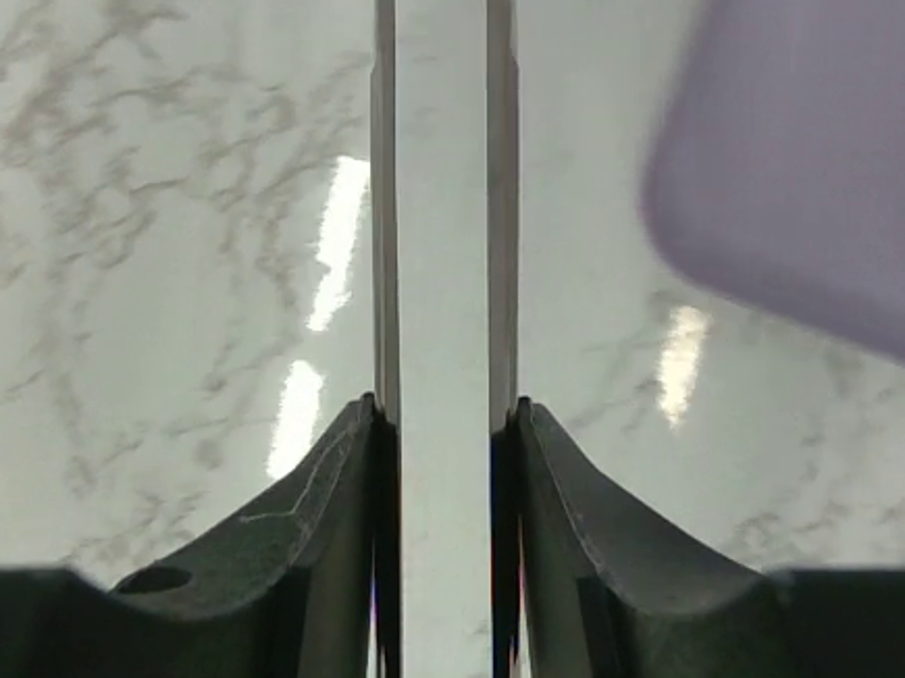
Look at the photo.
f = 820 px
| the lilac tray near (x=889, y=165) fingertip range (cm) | 21 |
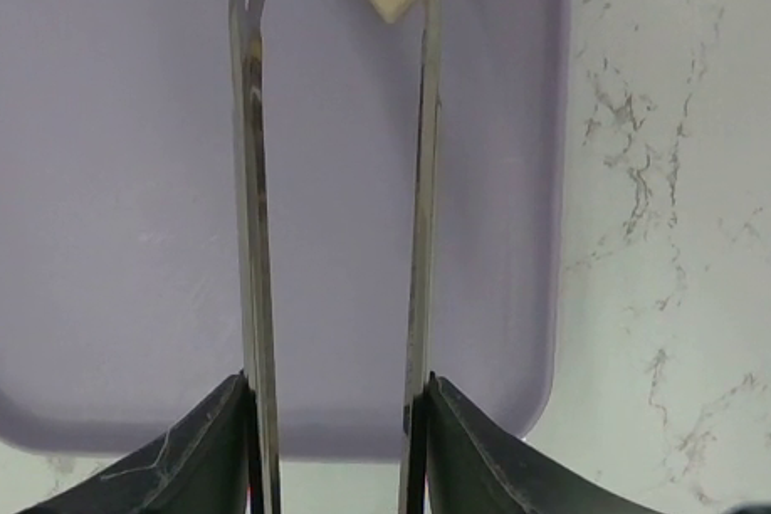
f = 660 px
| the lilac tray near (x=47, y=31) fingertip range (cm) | 16 |
